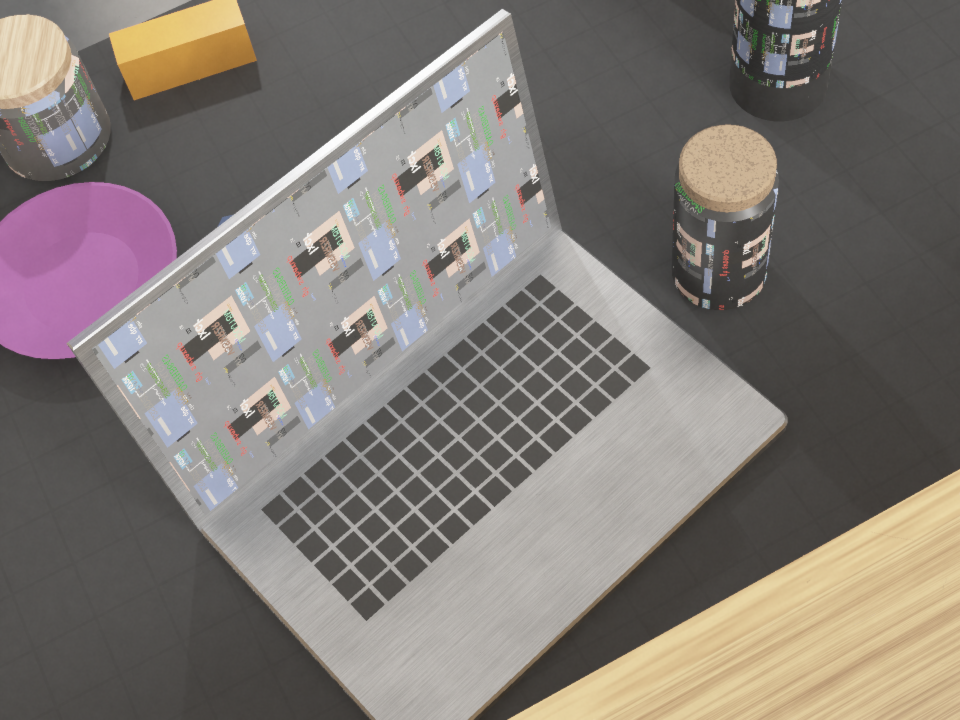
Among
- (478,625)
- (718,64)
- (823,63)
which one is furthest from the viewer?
(718,64)

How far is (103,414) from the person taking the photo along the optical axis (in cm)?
108.6

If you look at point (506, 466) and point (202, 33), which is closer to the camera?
point (506, 466)

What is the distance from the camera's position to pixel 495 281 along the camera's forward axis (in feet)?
3.593

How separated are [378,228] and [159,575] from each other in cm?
28.0

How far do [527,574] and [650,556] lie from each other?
8.2 centimetres

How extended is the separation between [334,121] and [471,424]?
304 millimetres

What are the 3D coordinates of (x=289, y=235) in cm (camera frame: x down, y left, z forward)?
(-7.6, 11.7, 92.3)

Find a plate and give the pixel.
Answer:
[75,262]

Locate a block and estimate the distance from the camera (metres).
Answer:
(182, 47), 1.199 metres

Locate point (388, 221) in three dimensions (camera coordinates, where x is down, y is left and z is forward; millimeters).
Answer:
(-90, 59, 978)

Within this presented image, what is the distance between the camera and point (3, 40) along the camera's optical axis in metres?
1.133

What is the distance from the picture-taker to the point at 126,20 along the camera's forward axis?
217.8 centimetres

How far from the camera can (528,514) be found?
1003 mm

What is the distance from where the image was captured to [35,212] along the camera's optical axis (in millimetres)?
1160

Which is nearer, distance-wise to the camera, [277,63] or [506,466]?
[506,466]

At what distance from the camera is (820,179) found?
1128 mm

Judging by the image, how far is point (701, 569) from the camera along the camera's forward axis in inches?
38.78

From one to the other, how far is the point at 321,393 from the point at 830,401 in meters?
0.350
